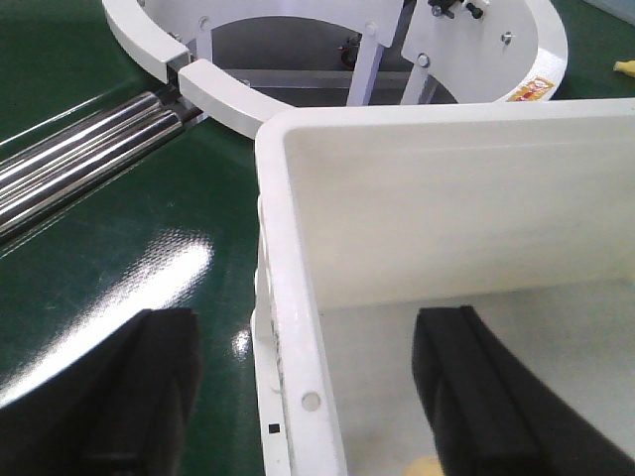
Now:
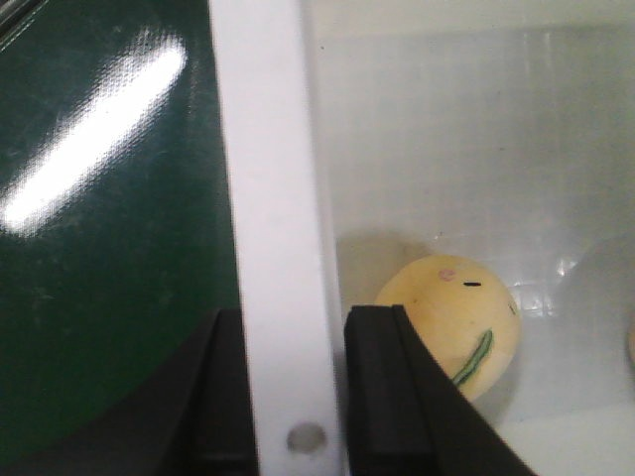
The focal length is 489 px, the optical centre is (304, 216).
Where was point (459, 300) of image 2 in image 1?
hidden
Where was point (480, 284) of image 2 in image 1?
hidden
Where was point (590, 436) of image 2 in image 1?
out of view
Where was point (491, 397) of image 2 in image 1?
out of view
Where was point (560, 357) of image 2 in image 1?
out of view
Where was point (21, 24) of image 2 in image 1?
[87, 195]
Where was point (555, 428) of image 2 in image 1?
out of view
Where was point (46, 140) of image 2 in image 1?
[86, 295]
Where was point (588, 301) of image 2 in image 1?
out of view
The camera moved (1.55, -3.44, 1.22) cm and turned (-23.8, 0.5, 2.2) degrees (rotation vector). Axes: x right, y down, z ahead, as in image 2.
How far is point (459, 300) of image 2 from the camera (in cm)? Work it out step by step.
Same point in image 1: hidden, so can't triangulate
Estimated depth ≈ 25.1 cm
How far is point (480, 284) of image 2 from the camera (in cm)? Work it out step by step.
Same point in image 1: hidden, so can't triangulate
Estimated depth ≈ 26.1 cm
